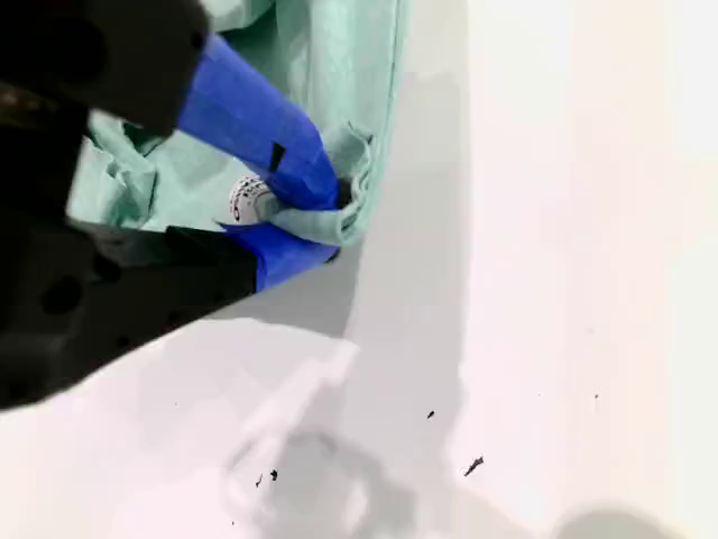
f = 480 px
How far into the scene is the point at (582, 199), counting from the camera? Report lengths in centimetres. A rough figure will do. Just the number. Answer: 13
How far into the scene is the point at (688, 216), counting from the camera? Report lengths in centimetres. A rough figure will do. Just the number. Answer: 12
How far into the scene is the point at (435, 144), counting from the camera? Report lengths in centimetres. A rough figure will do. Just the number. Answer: 16
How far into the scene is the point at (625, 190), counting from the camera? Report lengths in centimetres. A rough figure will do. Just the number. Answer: 13
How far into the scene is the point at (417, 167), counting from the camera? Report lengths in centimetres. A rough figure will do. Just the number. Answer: 16
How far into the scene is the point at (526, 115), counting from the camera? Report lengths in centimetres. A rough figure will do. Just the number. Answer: 14
